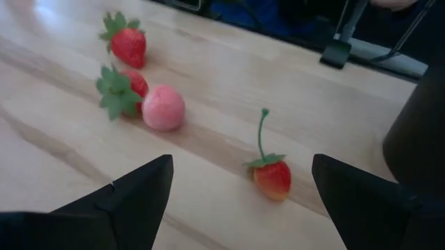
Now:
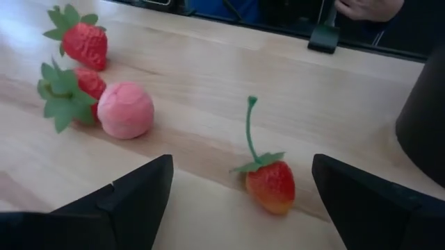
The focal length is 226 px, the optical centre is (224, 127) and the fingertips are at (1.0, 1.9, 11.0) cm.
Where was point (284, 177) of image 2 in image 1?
[284, 174]
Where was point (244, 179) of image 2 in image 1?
[252, 172]
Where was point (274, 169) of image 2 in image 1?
[277, 167]
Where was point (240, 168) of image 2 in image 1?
[250, 163]
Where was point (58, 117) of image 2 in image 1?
[111, 109]
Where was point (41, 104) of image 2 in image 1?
[95, 95]
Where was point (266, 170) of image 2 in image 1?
[270, 167]
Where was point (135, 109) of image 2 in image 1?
[173, 108]
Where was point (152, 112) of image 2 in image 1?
[184, 111]
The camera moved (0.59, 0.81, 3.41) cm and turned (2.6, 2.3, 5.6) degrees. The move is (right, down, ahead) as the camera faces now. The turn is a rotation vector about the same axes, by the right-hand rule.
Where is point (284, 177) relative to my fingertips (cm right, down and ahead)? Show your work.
Same point in image 1: (284, 174)
Lens distortion: small
Corrected for the turn = (284, 174) rotated by (-2.6, -2.3, -5.6) degrees = (280, 179)
Shift in x = 280 - 284 = -4 px, too small to triangulate
Depth by eye: about 10.6 cm
Right of the camera = (x - centre x) * depth / focal length = (284 - 224) * 10.6 / 226 = 2.8 cm
Down from the camera = (y - centre y) * depth / focal length = (177 - 127) * 10.6 / 226 = 2.3 cm
Offset = (right, down, depth) - fingertips = (2.8, 2.3, 10.6) - (1.0, 1.9, 11.0) = (1.8, 0.4, -0.4) cm
Between the fingers? yes
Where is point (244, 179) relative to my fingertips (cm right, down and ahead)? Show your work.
Same point in image 1: (252, 172)
Lens distortion: small
Corrected for the turn = (252, 172) rotated by (-2.6, -2.3, -5.6) degrees = (248, 180)
Shift in x = 248 - 244 = 4 px, too small to triangulate
Depth by eye: about 12.3 cm
Right of the camera = (x - centre x) * depth / focal length = (244 - 224) * 12.3 / 226 = 1.1 cm
Down from the camera = (y - centre y) * depth / focal length = (179 - 127) * 12.3 / 226 = 2.8 cm
Offset = (right, down, depth) - fingertips = (1.1, 2.8, 12.3) - (1.0, 1.9, 11.0) = (0.1, 0.9, 1.3) cm
Between the fingers? maybe
